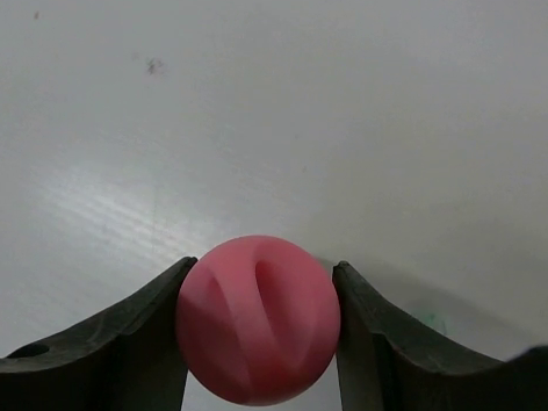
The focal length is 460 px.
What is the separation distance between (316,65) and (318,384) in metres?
0.167

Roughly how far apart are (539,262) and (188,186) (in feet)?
0.602

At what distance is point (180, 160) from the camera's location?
249mm

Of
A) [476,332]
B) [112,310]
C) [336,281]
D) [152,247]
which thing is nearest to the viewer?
[112,310]

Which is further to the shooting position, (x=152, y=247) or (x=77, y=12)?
(x=77, y=12)

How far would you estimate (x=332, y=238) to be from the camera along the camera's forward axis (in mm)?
235

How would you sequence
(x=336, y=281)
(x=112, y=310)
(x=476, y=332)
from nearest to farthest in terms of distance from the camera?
(x=112, y=310) < (x=336, y=281) < (x=476, y=332)

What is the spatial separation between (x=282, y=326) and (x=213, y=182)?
148 millimetres

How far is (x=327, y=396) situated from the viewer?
22.5 centimetres

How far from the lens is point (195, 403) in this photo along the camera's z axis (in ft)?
0.759

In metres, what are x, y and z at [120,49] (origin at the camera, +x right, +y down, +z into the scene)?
(-0.088, -0.089, 0.262)

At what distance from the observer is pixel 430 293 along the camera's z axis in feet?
0.740

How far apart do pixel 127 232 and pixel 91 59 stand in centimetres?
10.3

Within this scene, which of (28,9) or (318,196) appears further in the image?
(28,9)

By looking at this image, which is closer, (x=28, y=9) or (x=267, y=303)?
(x=267, y=303)

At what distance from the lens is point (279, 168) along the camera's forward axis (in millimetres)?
243

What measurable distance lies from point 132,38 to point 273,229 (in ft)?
0.447

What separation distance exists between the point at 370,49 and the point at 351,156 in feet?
0.197

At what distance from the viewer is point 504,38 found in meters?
0.238

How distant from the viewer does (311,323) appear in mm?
109

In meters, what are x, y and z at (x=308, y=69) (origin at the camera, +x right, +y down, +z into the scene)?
(0.019, -0.074, 0.248)

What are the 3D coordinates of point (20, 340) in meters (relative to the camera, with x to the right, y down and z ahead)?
(-0.137, 0.073, 0.246)

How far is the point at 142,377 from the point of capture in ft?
0.292
